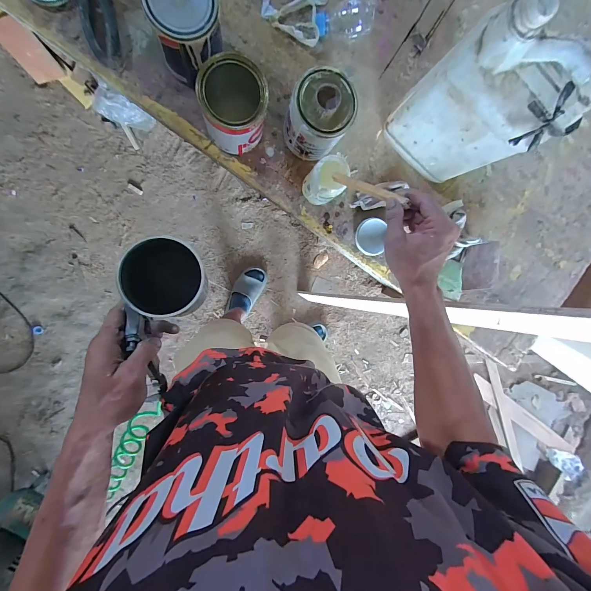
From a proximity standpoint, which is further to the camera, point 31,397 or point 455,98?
point 31,397

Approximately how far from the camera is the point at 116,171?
131.2 cm

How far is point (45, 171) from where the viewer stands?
1.281m

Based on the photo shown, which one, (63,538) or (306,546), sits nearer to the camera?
(306,546)

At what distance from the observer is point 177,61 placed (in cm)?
51.2

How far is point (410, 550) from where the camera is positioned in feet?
0.639

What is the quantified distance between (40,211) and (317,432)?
5.162ft

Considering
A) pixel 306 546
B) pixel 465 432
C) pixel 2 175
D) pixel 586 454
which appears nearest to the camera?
pixel 306 546

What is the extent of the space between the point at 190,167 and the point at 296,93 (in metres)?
0.987

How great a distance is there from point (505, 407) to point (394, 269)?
1.739 metres

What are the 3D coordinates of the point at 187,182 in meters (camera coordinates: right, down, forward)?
(-0.477, -0.500, 1.344)

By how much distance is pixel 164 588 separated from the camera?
18.1cm

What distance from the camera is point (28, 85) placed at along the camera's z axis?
3.903 feet

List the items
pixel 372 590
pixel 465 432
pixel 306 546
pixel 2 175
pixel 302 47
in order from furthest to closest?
pixel 2 175
pixel 302 47
pixel 465 432
pixel 306 546
pixel 372 590

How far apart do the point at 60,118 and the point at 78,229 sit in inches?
17.43

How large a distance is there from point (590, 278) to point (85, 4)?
1911 millimetres

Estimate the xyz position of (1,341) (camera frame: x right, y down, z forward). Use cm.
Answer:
(-128.9, 20.0, 133.0)

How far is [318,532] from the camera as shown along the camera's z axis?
0.664ft

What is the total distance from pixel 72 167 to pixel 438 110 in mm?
1438

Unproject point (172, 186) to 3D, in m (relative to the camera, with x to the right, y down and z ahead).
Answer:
(-0.544, -0.481, 1.341)

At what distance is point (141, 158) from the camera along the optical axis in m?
1.303

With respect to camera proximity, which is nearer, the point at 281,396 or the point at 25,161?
the point at 281,396

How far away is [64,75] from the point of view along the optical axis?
1168mm
